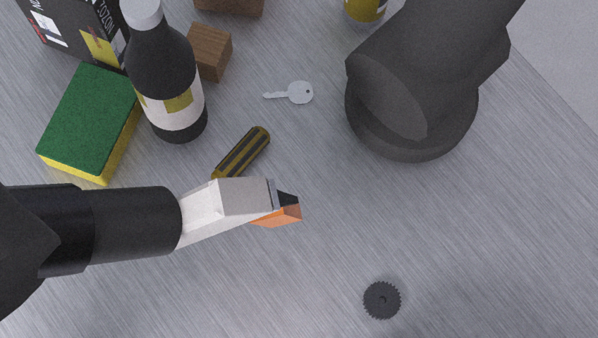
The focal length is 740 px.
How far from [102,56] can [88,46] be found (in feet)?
0.059

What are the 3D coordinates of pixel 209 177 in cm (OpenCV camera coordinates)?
(-9.1, 0.8, 75.2)

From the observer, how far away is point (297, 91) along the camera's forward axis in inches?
30.72

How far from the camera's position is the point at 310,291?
719 mm

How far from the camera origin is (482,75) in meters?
0.664

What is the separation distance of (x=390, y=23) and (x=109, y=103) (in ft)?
0.932

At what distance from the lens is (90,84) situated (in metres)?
0.736

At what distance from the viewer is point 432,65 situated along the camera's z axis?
0.605 metres

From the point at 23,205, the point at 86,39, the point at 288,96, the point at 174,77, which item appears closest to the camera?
the point at 23,205

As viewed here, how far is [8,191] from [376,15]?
46.1 centimetres

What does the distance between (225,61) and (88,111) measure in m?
0.149

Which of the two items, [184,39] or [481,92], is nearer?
[184,39]

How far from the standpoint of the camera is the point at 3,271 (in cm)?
40.8

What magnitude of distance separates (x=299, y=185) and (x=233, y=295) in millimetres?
128

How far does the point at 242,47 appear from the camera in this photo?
79.8 cm

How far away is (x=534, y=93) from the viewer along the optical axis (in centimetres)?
79.0

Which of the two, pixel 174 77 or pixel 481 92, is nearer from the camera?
pixel 174 77

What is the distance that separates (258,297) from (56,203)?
11.99 inches

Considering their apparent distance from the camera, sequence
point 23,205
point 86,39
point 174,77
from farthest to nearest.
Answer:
point 86,39 → point 174,77 → point 23,205

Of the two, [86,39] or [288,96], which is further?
[288,96]

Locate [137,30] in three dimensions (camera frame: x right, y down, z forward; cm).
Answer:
(-12.3, -10.6, 56.5)

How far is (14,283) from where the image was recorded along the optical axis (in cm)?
43.1

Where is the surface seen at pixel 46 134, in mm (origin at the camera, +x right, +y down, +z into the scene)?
(-245, -33, 718)
